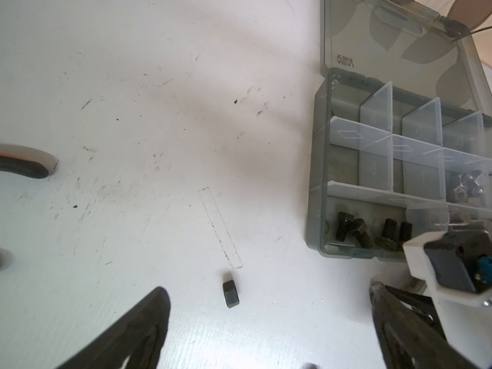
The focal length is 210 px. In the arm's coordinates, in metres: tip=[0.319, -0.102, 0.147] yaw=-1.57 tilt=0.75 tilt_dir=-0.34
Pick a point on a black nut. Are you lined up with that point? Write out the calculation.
Black nut: at (231, 294)
Where the gripper would land if lowered vertically: (234, 262)
Error right in the picture ≈ -0.004 m
Error up in the picture ≈ -0.025 m
Picture right, in the arm's axes = (cos(yaw), sin(yaw)) = (cos(-1.57), sin(-1.57)) = (0.001, -1.000)
Picture up, in the arm's axes = (-sin(yaw), cos(yaw)) = (1.000, 0.001)
Move = error right × picture right + error up × picture up = -0.004 × (0.001, -1.000) + (-0.025) × (1.000, 0.001) = (-0.025, 0.004) m
Target = tip + move = (0.319, -0.102) + (-0.025, 0.004) = (0.294, -0.098) m
Distance to move = √((-0.025)² + 0.004²) = 0.025 m
Lined up (within 0.02 m)? 0.025 ≥ 0.02, so no
